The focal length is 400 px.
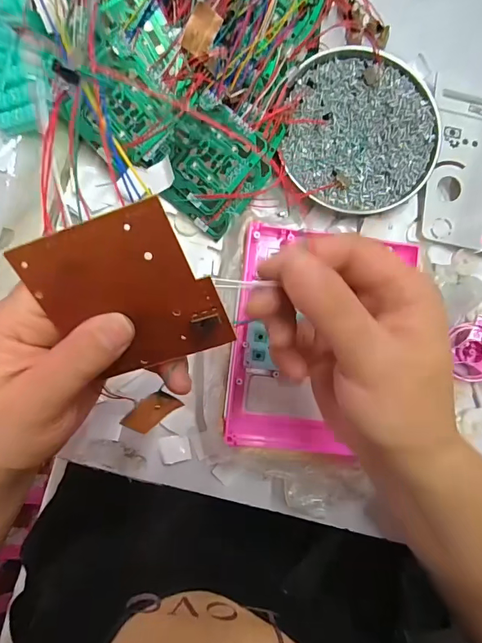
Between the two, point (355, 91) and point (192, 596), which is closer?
point (192, 596)

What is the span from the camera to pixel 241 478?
33.3 cm

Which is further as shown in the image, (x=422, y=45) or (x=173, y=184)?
(x=422, y=45)

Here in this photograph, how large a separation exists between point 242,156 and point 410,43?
19.4 cm

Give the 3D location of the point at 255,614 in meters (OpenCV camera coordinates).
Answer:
(0.009, 0.174, 0.240)

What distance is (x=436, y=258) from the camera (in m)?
0.34

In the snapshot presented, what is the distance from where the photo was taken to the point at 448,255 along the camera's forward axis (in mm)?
347

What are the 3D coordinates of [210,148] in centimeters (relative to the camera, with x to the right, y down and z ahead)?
(-2.3, -13.5, 31.3)

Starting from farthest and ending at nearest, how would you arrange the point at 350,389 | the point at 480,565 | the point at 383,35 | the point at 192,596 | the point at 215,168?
1. the point at 383,35
2. the point at 215,168
3. the point at 192,596
4. the point at 480,565
5. the point at 350,389

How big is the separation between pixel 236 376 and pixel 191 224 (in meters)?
0.13

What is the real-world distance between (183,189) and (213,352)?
0.13 m

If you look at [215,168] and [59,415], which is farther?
[215,168]

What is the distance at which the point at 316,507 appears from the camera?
29.8cm

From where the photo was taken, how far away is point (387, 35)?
0.35m

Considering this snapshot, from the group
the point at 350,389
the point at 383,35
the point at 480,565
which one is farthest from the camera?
the point at 383,35

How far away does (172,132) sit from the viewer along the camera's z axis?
31.5 cm

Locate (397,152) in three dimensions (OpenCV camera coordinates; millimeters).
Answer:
(131, -141, 337)

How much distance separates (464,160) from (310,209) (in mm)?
136

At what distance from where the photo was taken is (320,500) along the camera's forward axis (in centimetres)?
29.8

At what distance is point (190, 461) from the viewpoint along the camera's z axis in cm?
32.6

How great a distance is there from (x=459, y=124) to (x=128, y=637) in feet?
1.41

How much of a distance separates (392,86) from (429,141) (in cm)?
5.5

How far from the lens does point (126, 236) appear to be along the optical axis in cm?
15.8
